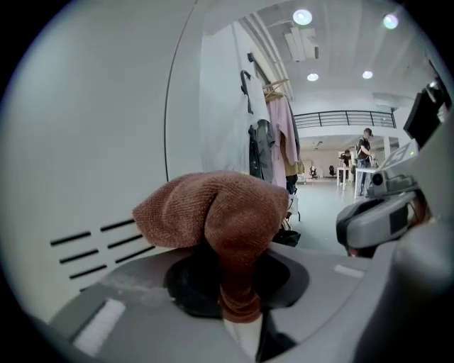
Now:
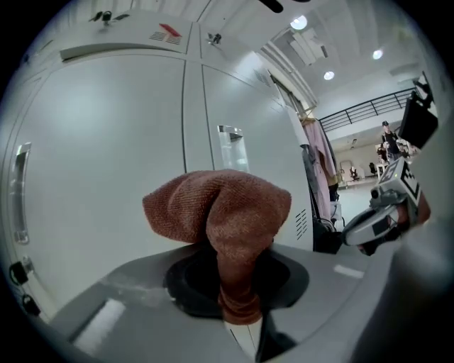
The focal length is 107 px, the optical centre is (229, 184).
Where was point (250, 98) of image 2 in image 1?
out of view
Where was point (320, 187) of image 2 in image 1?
[275, 176]
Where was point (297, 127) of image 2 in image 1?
[258, 98]
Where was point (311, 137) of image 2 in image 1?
[273, 115]
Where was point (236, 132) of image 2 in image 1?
out of view
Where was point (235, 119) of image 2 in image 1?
out of view
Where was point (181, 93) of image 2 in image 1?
out of view
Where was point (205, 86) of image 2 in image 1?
out of view
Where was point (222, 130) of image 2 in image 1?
out of view
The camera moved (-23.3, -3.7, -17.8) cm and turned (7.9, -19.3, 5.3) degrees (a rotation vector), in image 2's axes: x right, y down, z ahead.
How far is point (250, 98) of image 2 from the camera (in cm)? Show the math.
Match in image 1: out of view, so can't triangulate
Depth ≈ 18.5 cm
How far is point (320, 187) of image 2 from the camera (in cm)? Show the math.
Match in image 1: (275, 176)
Lens distortion: too large to triangulate
Depth ≈ 76.4 cm
